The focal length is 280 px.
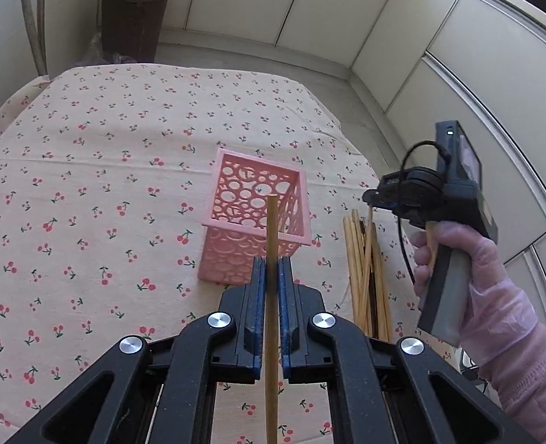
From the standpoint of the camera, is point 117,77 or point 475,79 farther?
point 475,79

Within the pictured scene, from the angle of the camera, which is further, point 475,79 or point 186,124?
point 475,79

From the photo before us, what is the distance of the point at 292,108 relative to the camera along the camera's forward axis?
464mm

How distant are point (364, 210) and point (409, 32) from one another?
911 millimetres

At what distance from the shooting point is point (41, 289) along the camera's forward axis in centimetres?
19.1

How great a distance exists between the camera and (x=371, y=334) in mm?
277

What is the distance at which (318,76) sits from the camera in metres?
1.195

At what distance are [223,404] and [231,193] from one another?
189mm

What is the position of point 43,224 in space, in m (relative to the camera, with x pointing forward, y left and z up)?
(0.221, 0.237, -0.009)

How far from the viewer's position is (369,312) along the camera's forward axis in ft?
0.960

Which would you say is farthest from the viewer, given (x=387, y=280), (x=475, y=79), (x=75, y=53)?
(x=75, y=53)

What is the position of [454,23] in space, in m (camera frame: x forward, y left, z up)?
(0.613, -0.604, 0.636)

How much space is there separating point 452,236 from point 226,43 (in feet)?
3.841

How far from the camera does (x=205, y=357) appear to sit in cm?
6.8

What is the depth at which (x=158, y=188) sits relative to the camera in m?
0.298

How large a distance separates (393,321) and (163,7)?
1.001 meters

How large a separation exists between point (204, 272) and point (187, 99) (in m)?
0.277

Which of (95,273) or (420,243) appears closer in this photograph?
(95,273)

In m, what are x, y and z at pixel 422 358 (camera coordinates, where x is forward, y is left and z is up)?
(0.064, -0.041, -0.039)

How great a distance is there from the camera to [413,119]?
34.15 inches

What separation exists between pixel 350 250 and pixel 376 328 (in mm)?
101

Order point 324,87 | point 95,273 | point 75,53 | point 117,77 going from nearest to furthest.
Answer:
point 95,273, point 117,77, point 75,53, point 324,87

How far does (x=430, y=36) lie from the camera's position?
0.725m
